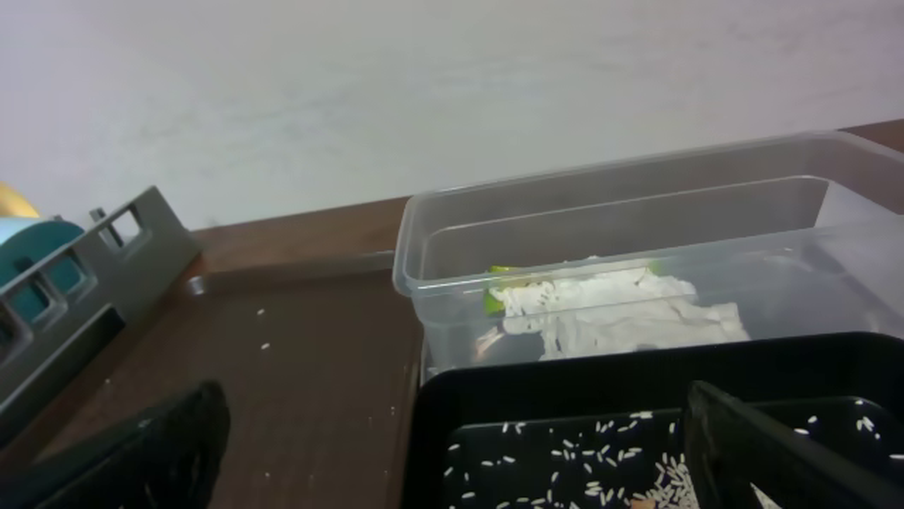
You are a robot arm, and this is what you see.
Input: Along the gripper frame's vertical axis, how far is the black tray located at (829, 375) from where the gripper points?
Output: down by 10.0 centimetres
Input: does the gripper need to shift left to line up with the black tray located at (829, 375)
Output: no
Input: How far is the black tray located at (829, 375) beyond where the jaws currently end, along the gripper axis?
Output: 13.6 centimetres
